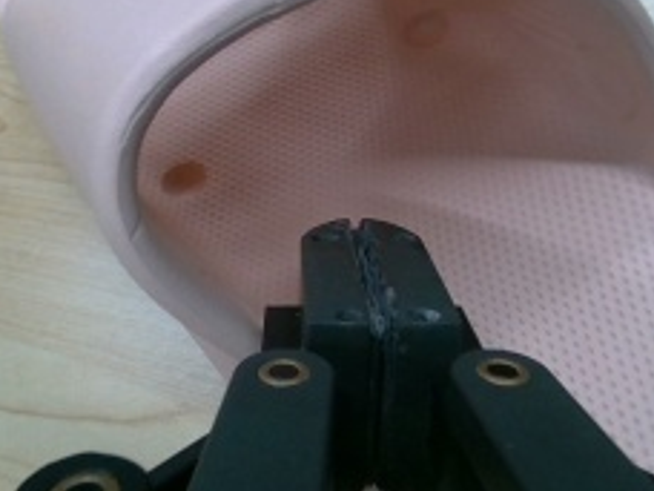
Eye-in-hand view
Quick one: depth of the point at [147, 305]?
Maybe 15.2 centimeters.
Which of the two, the point at [503, 248] or the point at [15, 334], is further from the camera?
It would be the point at [15, 334].
Need depth of the point at [47, 153] from the camera.
17.5 centimeters.
